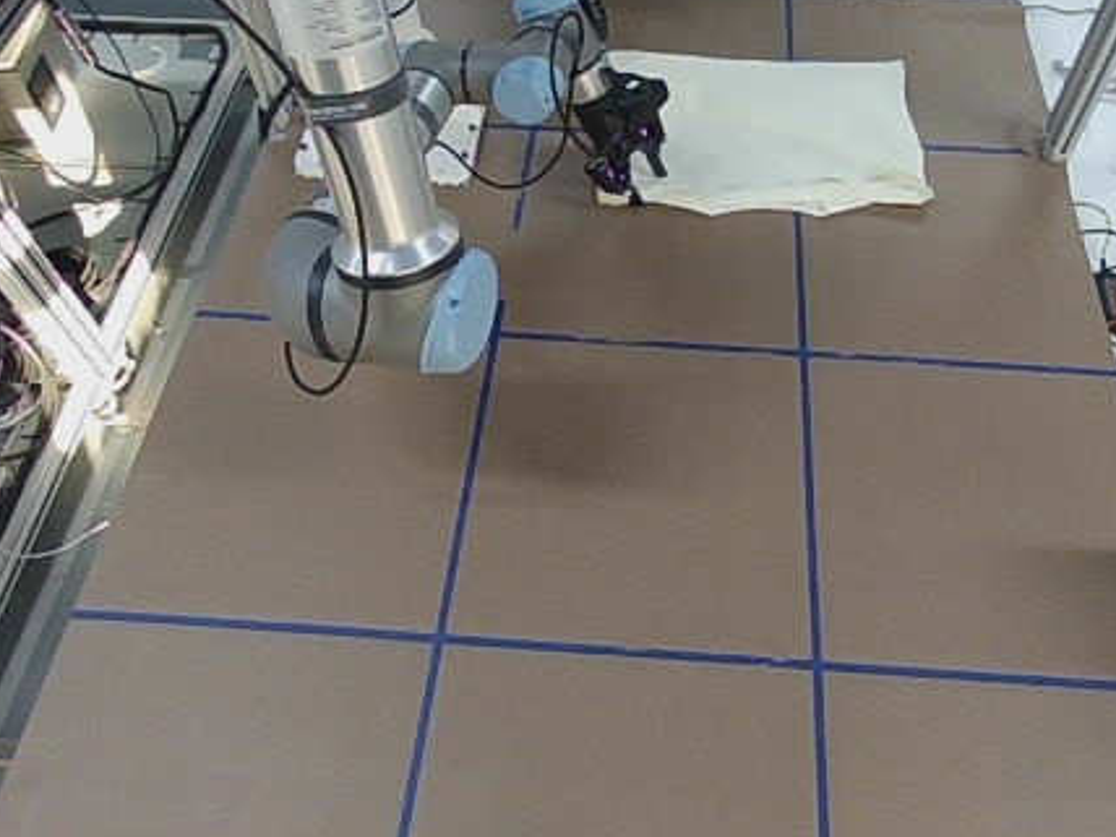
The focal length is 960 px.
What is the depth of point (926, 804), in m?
0.93
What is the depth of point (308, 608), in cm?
103.7
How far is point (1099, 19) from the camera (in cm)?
125.3
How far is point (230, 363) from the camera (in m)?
1.22
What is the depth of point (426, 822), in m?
0.92
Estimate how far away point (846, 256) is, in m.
1.33
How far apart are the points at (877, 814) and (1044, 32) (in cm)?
145.8
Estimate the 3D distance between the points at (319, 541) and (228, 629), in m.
0.13
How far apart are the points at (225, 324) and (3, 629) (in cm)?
103.4
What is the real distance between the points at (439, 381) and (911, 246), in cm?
67.4
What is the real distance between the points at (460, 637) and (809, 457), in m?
0.45
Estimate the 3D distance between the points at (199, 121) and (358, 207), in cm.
205.3
